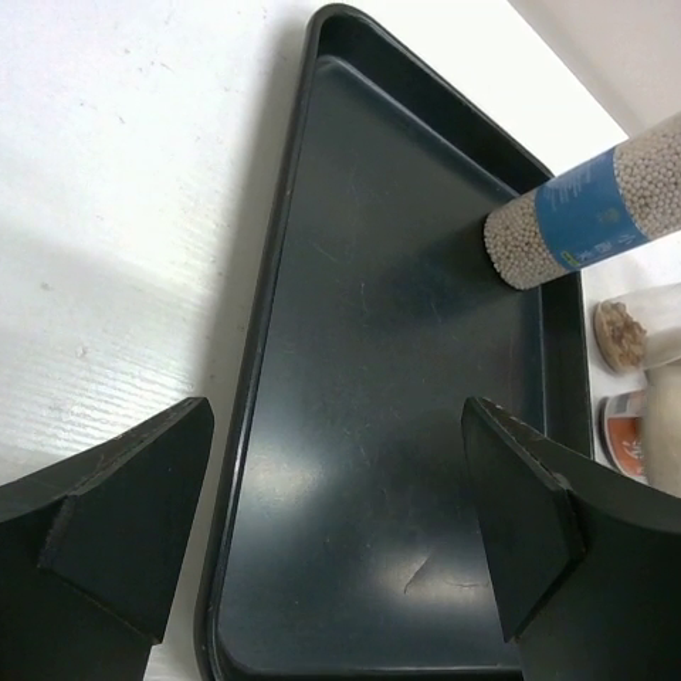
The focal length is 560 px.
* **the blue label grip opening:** 1.9 inches
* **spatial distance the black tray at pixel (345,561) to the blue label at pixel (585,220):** 8.9 inches
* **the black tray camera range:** 9.2 inches
